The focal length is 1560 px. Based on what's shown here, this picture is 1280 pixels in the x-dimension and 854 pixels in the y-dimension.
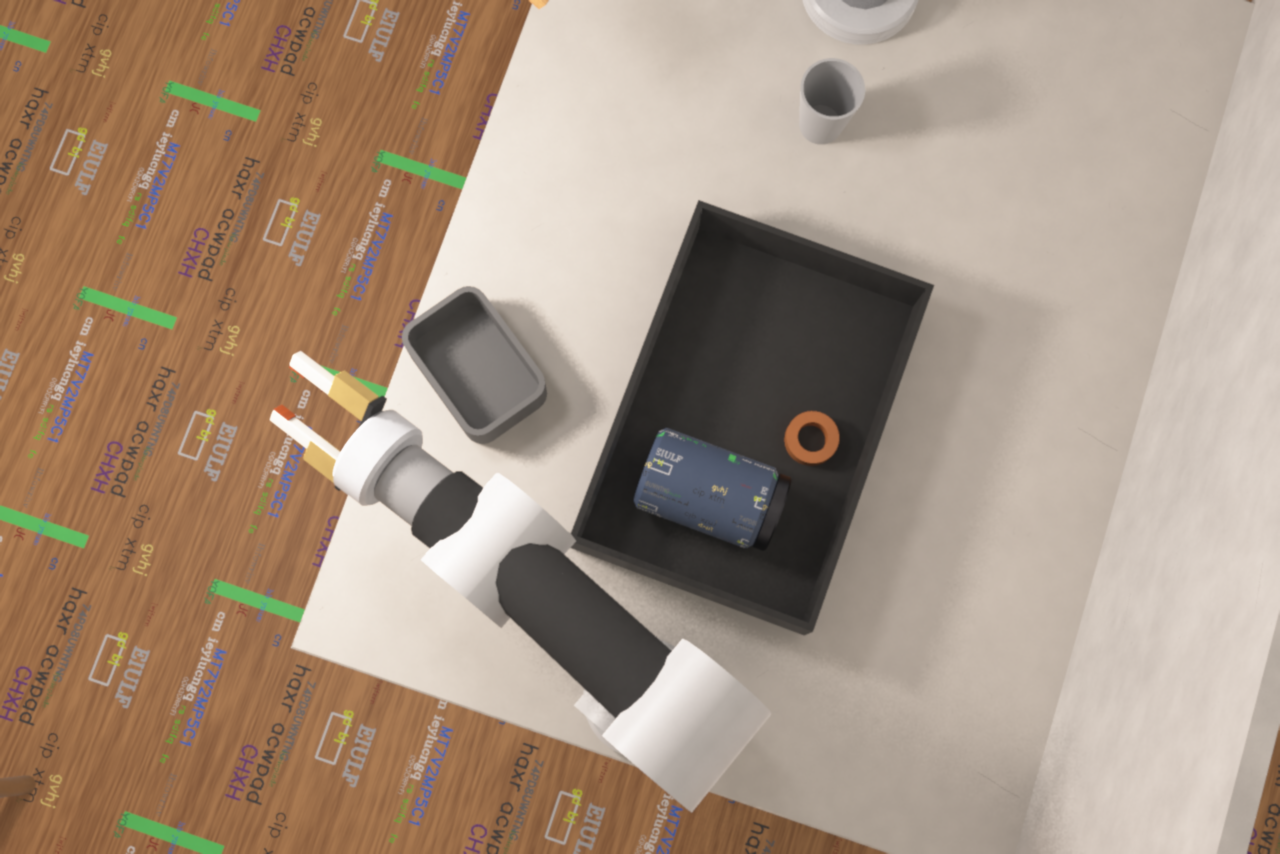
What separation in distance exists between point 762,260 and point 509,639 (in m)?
0.49

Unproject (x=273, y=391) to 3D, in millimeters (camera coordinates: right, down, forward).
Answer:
(-581, -56, 2473)

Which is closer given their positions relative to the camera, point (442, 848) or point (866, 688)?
point (866, 688)

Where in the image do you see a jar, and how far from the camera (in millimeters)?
[712,490], 1554 millimeters

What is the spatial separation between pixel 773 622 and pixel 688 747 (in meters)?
0.43

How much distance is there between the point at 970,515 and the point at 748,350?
0.958ft

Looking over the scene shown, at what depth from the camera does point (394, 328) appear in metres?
2.49

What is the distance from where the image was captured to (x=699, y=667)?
47.52 inches

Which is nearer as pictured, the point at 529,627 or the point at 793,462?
the point at 529,627

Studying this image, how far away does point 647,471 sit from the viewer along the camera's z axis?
1.56 m

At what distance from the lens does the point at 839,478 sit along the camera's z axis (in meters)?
1.65

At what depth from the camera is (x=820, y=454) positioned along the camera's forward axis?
163.2 centimetres

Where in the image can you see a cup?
(829, 97)

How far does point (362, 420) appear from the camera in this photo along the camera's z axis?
136.3 cm

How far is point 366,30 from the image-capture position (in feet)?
8.48

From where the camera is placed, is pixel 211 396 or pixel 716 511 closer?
pixel 716 511

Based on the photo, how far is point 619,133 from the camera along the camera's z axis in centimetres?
171.6

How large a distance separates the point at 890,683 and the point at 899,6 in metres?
0.73

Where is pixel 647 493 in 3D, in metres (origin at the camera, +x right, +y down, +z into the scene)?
(0.008, 0.067, 1.565)
